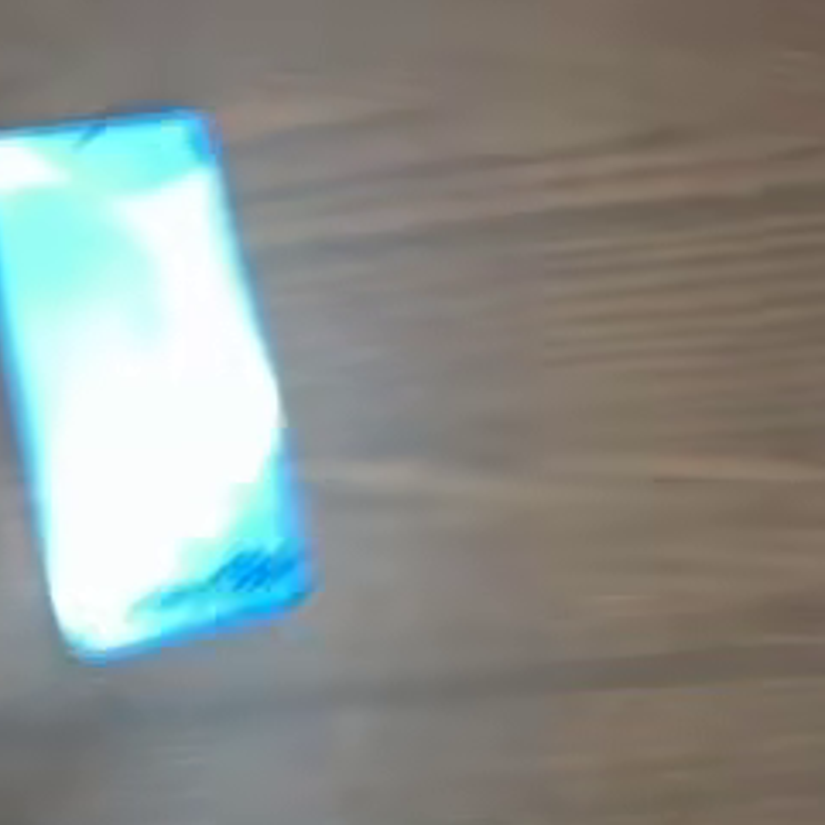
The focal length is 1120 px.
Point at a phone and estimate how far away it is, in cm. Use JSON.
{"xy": [94, 193], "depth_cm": 33.4}
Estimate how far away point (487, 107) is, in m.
0.39
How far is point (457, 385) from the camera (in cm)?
37.9
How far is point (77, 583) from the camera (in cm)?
33.5
